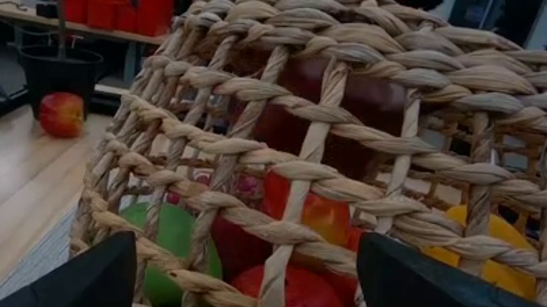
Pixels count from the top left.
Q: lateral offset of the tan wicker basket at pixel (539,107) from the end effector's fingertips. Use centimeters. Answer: Right by 9.7 cm.
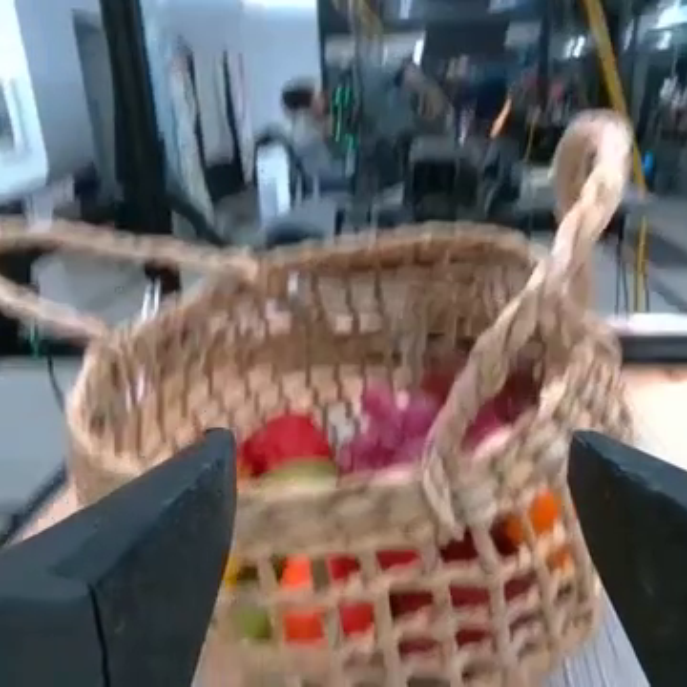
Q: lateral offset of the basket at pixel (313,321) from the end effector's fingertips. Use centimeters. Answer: Left by 4.4 cm.
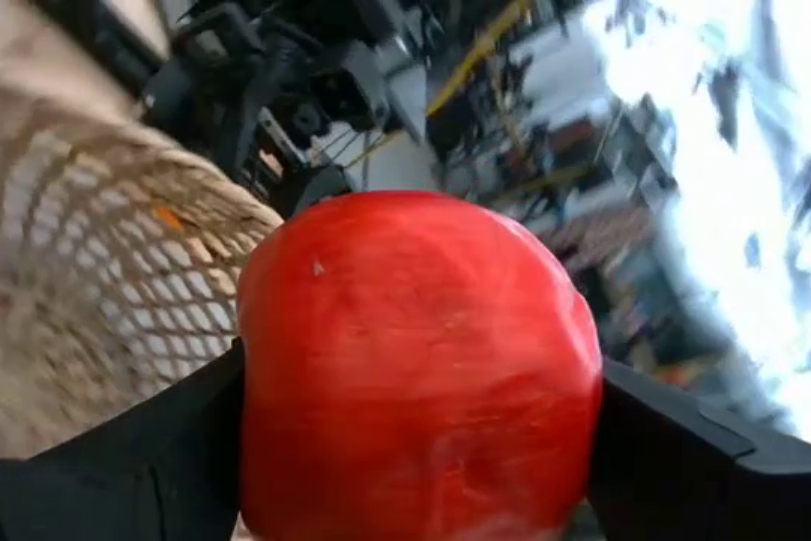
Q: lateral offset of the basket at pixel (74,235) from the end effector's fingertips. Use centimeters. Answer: Left by 22.3 cm.
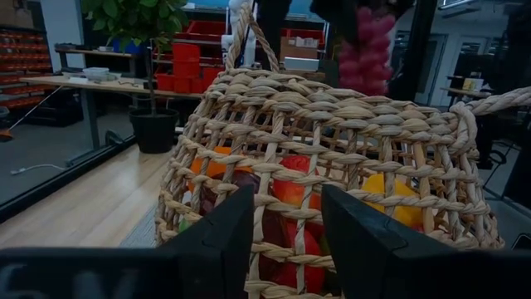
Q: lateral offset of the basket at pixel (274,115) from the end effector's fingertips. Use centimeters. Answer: Left by 0.6 cm.
